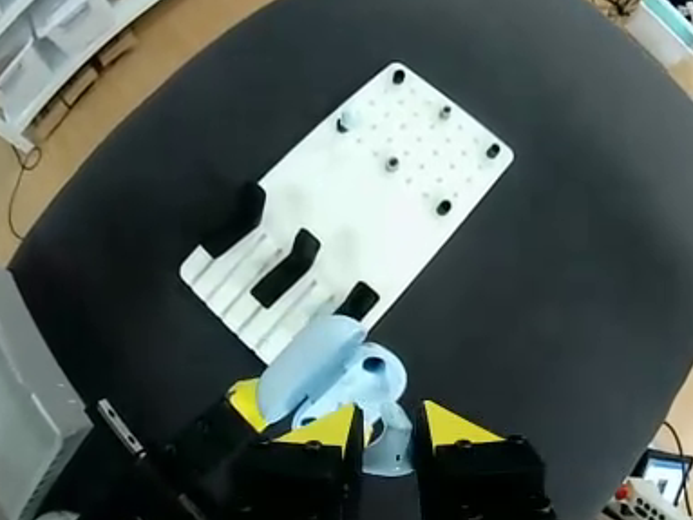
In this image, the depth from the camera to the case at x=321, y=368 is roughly 13 centimeters.
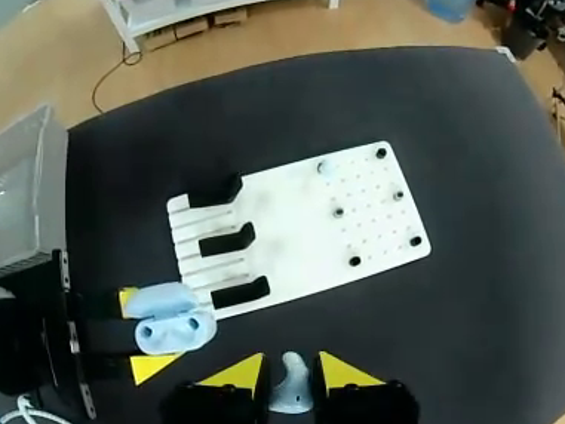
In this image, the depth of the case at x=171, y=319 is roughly 17 centimeters.
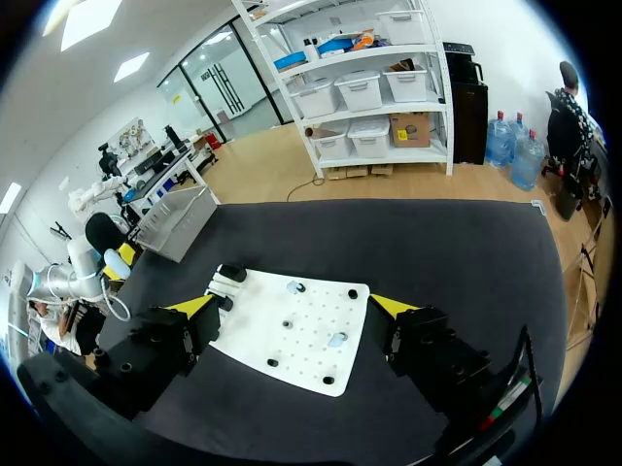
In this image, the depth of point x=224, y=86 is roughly 319 centimeters.
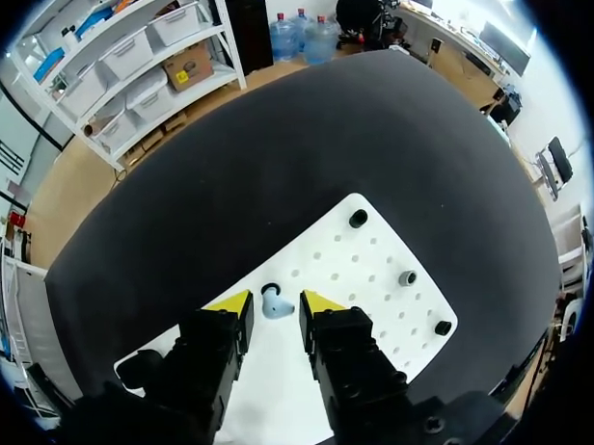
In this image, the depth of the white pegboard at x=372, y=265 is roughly 14 centimeters.
